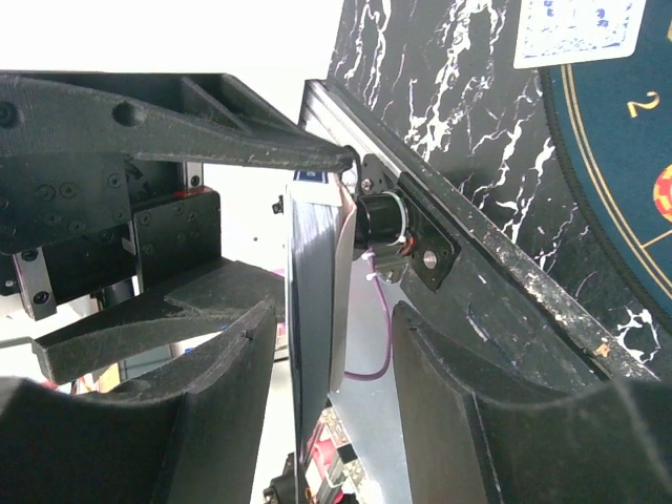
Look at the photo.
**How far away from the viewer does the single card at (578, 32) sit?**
Estimated at 28.1 centimeters.

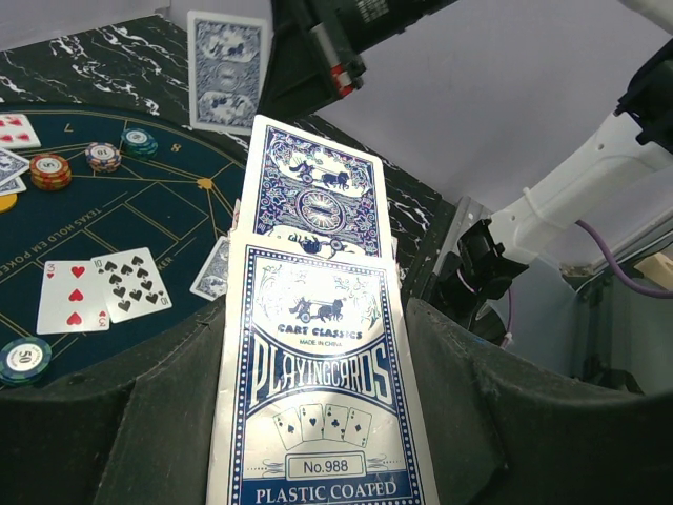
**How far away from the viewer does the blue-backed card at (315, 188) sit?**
Estimated at 17.0 centimeters.

